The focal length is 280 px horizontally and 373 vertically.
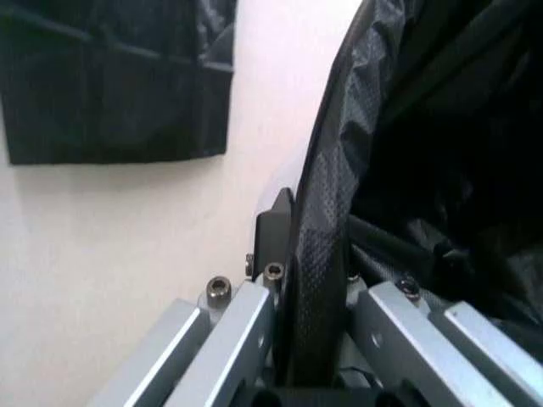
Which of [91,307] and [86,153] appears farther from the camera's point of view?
[91,307]

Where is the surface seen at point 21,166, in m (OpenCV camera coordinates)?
(-0.312, -0.037, 0.344)

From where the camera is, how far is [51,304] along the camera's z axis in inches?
16.03

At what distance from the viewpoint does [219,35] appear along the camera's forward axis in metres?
0.433

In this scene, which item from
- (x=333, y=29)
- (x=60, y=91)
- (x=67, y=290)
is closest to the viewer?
(x=60, y=91)

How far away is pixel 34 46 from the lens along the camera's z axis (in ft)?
0.950

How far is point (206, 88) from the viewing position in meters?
0.439

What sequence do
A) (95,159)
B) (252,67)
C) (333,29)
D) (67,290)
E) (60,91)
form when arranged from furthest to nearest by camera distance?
(333,29), (252,67), (67,290), (95,159), (60,91)

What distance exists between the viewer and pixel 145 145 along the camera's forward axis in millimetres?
395

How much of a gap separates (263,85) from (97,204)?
0.329 meters

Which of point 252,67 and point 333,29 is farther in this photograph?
point 333,29

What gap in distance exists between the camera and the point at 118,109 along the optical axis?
1.176 ft

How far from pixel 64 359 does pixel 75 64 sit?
34.8 centimetres

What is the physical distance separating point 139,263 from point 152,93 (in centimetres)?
22.5

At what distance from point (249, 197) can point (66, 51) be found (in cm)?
36.4

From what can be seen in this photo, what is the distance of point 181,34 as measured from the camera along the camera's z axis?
15.23 inches

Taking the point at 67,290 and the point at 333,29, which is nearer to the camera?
the point at 67,290

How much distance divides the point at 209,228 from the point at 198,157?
132 millimetres

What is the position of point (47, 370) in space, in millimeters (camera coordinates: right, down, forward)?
(-347, 193, 428)

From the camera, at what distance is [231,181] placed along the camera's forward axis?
0.557 m

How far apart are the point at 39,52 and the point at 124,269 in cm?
26.6

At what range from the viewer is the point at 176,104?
0.409m

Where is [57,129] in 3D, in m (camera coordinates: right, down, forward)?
(-0.251, -0.067, 0.323)
